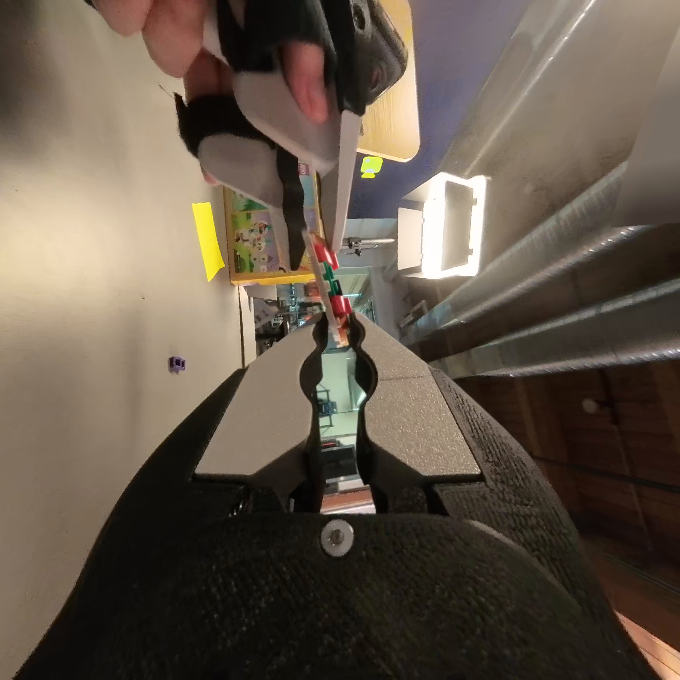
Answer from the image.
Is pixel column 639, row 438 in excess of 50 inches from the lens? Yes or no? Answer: yes
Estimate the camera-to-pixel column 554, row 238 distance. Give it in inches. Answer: 83.6 inches
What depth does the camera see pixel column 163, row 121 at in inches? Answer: 8.9 inches
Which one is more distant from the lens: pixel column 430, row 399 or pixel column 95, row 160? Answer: pixel column 95, row 160
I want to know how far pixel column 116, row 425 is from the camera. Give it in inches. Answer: 5.4 inches
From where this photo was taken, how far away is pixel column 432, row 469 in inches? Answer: 2.6 inches
